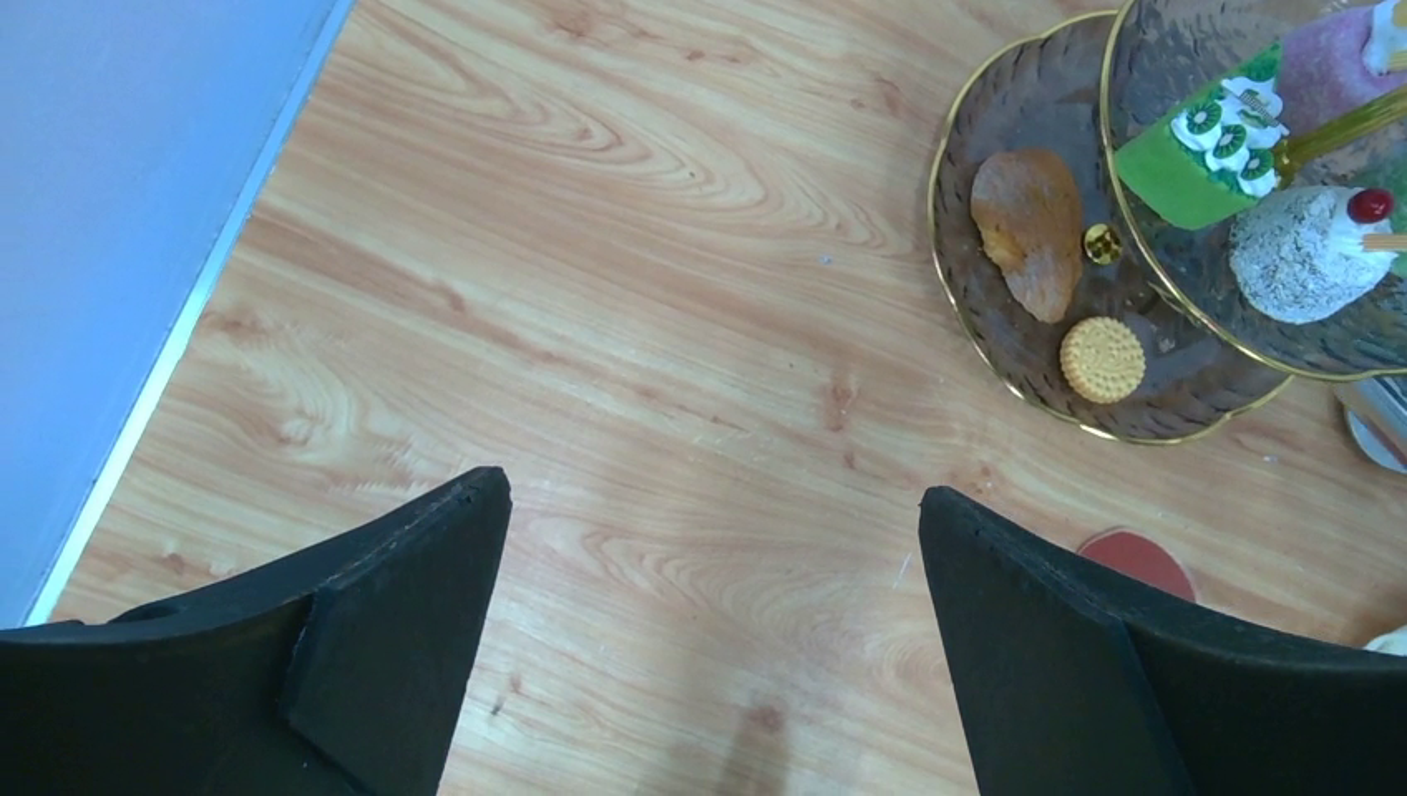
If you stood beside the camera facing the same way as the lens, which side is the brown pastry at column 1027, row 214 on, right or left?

right

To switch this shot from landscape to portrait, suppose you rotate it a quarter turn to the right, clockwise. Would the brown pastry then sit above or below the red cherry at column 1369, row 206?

above

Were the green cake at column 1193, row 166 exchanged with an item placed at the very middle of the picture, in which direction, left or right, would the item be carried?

right

